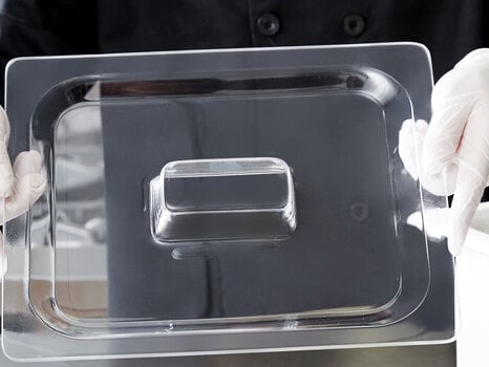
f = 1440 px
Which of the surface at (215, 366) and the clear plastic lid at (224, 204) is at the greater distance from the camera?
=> The surface at (215, 366)
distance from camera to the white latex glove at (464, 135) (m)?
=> 1.131 m
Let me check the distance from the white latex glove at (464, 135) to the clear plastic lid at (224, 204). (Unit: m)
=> 0.209 m
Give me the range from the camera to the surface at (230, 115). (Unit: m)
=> 1.091 m
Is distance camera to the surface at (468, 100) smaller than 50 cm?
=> No
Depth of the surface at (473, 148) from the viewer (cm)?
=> 112.5 cm
